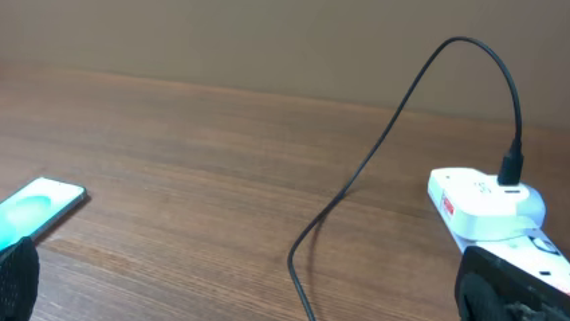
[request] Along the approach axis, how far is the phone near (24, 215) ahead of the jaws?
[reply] Roughly 25.1cm.
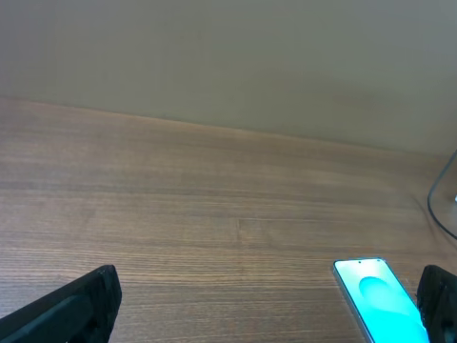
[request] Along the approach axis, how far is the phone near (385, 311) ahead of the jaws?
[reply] Roughly 14.0cm.
